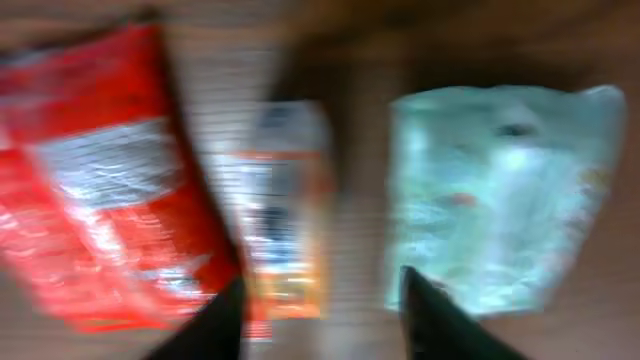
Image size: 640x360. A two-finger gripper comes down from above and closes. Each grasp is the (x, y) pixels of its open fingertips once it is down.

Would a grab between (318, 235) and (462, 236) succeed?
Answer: No

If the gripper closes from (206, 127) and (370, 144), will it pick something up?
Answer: Yes

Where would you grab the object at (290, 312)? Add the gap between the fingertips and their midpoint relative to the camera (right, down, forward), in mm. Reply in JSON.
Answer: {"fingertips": [[229, 202], [346, 202]], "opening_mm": 50, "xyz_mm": [-12, 10, 137]}

